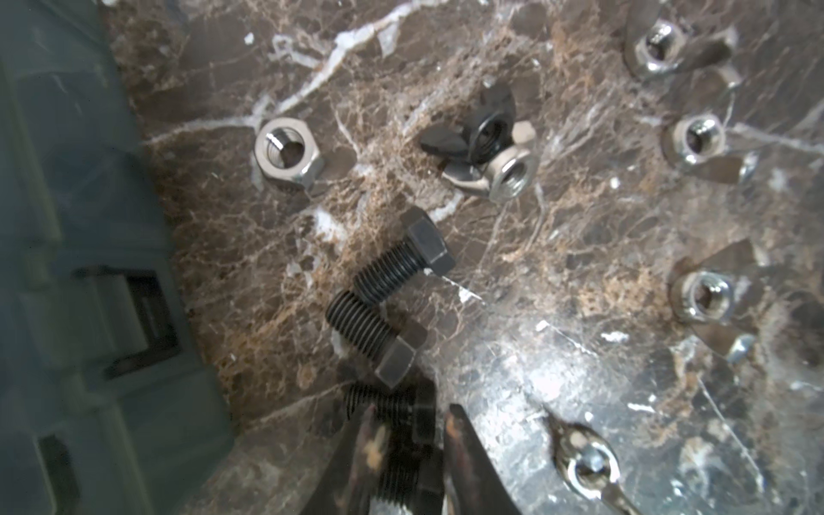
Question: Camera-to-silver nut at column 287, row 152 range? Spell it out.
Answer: eleven centimetres

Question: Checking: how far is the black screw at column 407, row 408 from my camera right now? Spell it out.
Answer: ten centimetres

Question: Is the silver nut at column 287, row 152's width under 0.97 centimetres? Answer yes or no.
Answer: no

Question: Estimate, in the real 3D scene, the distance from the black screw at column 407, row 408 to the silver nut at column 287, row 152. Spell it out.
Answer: ten centimetres

